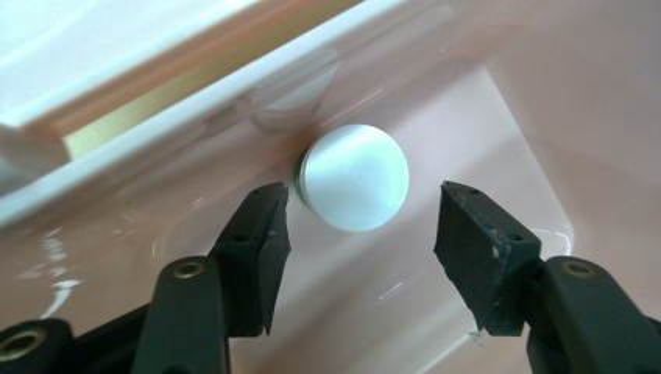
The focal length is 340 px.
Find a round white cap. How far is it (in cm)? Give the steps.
Pixel: (354, 178)
Edge pixels: (318, 140), (394, 216)
Size in pixels = √((394 - 318)² + (216 - 140)²) = 107 px
Physical size ≈ 4.0 cm
Distance = focal length · physical size / size in pixels = 340 · 4.0 / 107 = 12.7 cm
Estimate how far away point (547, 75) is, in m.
0.165
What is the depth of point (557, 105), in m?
0.170
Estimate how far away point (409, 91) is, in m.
0.185
